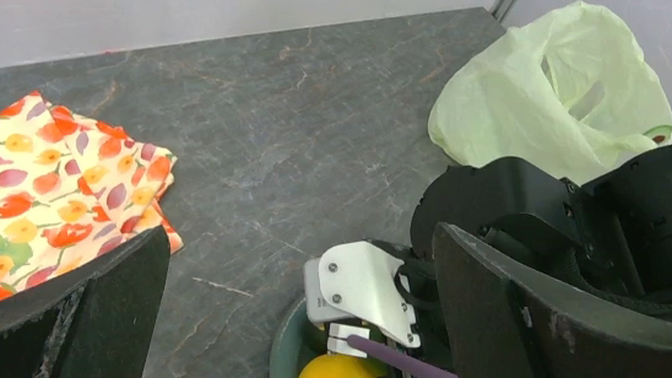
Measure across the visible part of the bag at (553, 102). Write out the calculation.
True span ≈ 30.8 cm
Opposite edges: (446, 153), (643, 60)
Span in the image = √((643 - 446)² + (153 - 60)²) = 218 px
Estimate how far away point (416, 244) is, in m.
0.260
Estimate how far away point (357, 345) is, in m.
0.276
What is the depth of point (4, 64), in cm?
63.4
